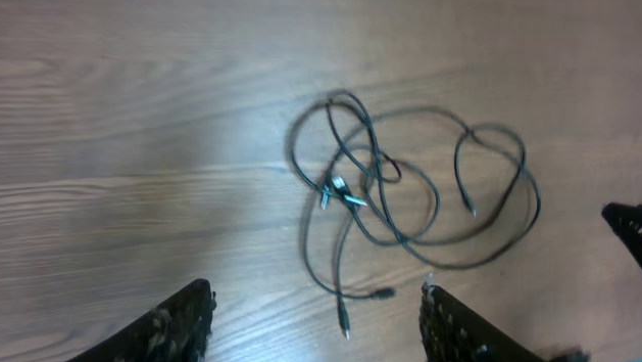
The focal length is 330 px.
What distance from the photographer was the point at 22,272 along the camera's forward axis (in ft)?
1.116

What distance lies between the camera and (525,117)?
1.701 feet

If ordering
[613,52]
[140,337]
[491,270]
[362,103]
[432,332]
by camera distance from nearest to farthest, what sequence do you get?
[140,337]
[432,332]
[362,103]
[491,270]
[613,52]

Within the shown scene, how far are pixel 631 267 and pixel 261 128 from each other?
0.714m

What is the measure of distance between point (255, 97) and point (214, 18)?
0.099m

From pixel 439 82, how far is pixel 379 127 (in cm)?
11.5

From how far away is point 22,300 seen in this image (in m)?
0.342

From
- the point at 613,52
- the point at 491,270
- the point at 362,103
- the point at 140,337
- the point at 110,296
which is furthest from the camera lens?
the point at 613,52

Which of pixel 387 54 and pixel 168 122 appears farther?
pixel 387 54

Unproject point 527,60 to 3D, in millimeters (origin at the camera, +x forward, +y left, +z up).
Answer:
(515, -323, 188)

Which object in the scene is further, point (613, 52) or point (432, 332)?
point (613, 52)

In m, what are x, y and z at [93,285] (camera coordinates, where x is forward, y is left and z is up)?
(0.360, 0.249, -0.114)

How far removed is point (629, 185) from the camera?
0.594 metres

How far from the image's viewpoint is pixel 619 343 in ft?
1.990

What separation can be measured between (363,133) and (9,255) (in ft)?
1.357

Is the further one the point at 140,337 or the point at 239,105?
the point at 239,105

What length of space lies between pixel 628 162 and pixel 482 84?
1.134 ft

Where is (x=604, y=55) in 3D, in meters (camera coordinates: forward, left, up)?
(0.562, -0.486, 0.214)

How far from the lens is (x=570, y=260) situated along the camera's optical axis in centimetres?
56.2

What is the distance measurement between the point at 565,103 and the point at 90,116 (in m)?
0.681

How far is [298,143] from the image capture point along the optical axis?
417 millimetres

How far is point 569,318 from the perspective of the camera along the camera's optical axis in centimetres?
56.8

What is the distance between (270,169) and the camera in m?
0.409
